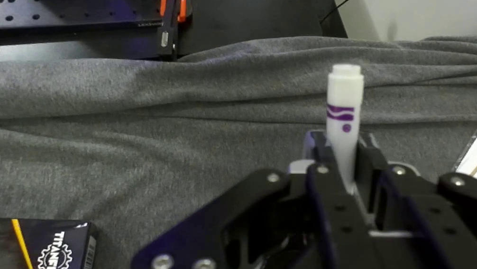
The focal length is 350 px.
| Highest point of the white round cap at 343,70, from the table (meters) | 0.216 |
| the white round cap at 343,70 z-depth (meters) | 0.151 |
